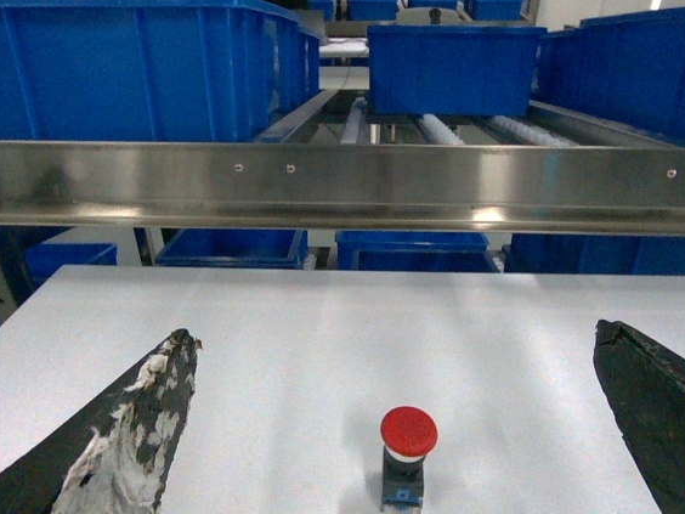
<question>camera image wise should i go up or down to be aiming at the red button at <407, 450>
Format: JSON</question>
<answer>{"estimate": "down"}</answer>
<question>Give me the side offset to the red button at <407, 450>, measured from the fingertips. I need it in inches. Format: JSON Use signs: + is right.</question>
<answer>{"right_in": 1.0}</answer>
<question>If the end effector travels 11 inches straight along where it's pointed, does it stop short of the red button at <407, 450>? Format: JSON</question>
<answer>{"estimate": false}</answer>
